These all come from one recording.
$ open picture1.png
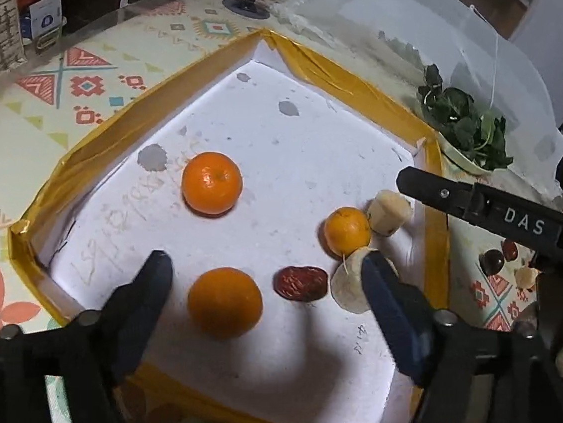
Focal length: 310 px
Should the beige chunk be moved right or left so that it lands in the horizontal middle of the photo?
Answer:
Left.
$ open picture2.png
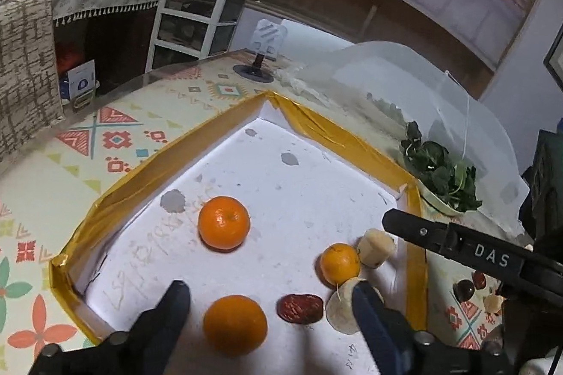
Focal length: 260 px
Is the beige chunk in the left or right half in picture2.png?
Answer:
Right.
